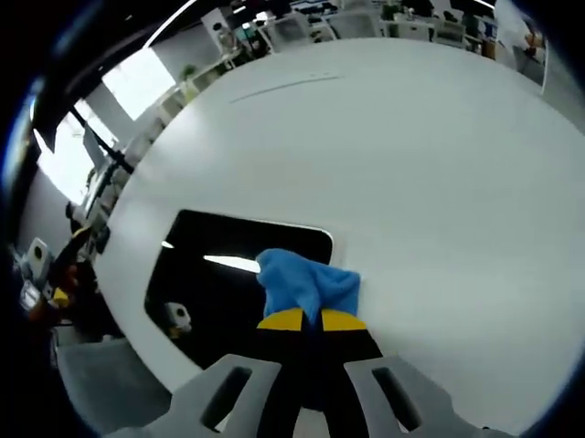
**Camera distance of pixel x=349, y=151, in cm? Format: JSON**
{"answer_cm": 20}

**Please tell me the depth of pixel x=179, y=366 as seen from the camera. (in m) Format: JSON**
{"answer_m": 0.13}

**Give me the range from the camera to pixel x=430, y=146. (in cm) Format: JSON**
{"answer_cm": 17}

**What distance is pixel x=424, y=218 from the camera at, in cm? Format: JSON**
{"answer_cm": 14}

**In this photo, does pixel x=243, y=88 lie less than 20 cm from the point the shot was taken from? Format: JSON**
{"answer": false}

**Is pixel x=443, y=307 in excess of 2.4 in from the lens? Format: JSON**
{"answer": true}

